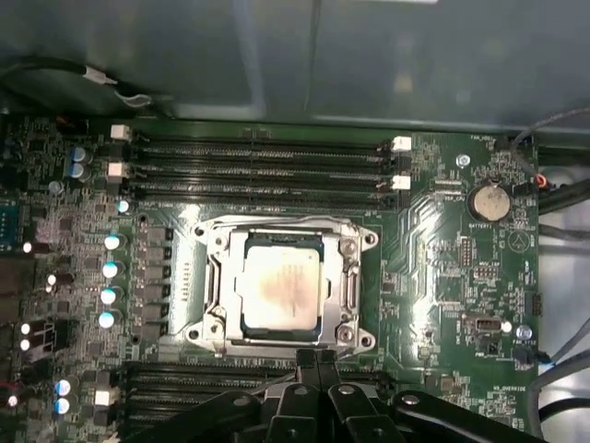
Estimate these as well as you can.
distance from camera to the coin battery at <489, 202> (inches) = 7.9
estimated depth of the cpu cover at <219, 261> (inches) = 7.8
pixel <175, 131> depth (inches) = 8.1
